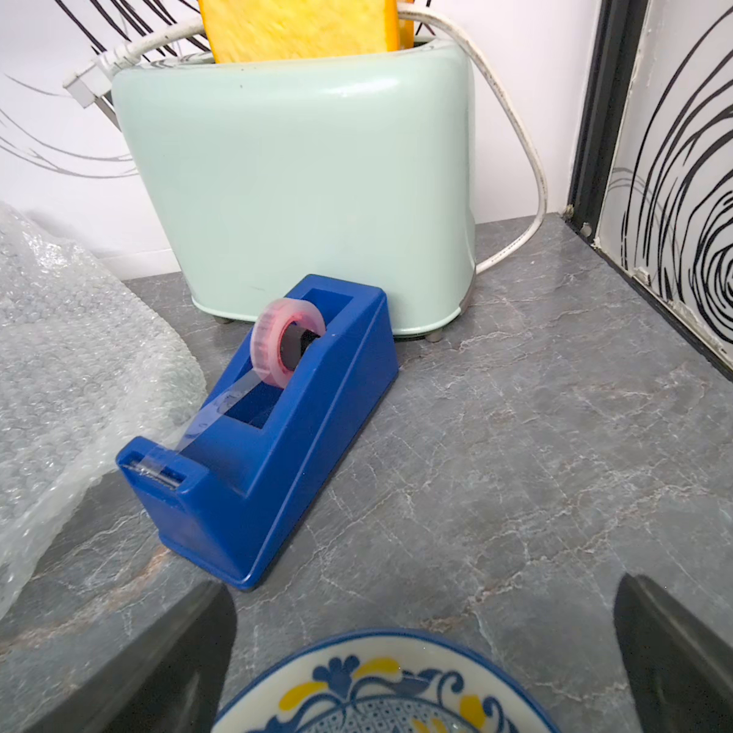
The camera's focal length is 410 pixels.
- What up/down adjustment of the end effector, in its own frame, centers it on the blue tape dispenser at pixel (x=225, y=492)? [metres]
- The up/down offset of the blue tape dispenser at pixel (x=225, y=492) from the tool axis, in the gripper's own frame, is 0.031 metres down.
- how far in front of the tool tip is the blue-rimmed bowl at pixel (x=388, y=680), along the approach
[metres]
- That'd be 0.011 metres.
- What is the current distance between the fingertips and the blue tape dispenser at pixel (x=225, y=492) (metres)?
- Around 0.111 metres to the blue tape dispenser at pixel (x=225, y=492).
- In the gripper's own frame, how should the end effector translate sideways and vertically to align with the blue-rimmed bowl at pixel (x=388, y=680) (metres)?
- Aligning the claw with the blue-rimmed bowl at pixel (x=388, y=680) in the gripper's frame takes 0.012 metres left and 0.050 metres down.
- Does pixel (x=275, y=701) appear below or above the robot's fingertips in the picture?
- Pixel (x=275, y=701) appears below the robot's fingertips in the picture.
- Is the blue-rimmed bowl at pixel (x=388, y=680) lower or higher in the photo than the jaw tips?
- In the photo, the blue-rimmed bowl at pixel (x=388, y=680) appears lower than the jaw tips.
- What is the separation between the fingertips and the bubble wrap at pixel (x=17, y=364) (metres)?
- It's 0.402 metres.
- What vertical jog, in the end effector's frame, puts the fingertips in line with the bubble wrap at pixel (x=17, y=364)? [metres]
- The gripper's vertical error to the bubble wrap at pixel (x=17, y=364), expressed in its own frame, is 0.057 metres down.
